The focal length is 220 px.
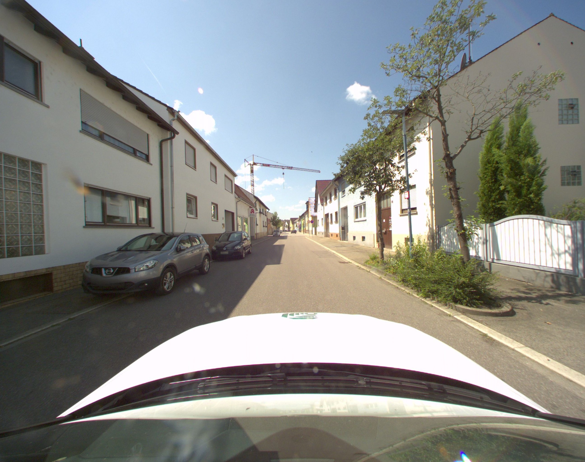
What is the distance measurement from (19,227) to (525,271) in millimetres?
12001

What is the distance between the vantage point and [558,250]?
4.69m

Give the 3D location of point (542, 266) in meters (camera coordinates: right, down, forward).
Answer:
(5.63, 0.82, 5.01)

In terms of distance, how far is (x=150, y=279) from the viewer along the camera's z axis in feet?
16.8

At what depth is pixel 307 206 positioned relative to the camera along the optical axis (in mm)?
72948

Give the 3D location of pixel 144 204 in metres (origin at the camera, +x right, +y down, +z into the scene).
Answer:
(-6.71, -1.09, 9.64)

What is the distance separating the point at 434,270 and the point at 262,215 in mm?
44638

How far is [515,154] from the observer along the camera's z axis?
20.9 ft

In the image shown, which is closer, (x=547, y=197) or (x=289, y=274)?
(x=289, y=274)

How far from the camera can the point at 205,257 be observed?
8.20m

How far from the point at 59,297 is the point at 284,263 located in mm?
6867

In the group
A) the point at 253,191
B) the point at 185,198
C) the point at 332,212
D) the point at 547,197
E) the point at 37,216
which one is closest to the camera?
the point at 37,216

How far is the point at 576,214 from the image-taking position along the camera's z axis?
24.5 ft

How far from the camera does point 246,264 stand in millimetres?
9937

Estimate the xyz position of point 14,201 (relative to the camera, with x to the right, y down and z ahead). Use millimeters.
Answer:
(-6373, -637, 4948)

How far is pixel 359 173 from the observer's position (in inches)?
317

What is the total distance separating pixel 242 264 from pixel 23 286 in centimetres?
628

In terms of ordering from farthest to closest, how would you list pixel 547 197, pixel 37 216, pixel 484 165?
pixel 547 197, pixel 484 165, pixel 37 216

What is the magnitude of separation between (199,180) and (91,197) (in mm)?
7262

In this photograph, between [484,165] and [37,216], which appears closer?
[37,216]

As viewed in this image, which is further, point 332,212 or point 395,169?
point 332,212

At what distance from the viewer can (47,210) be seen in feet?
18.4

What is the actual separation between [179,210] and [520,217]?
43.5 feet
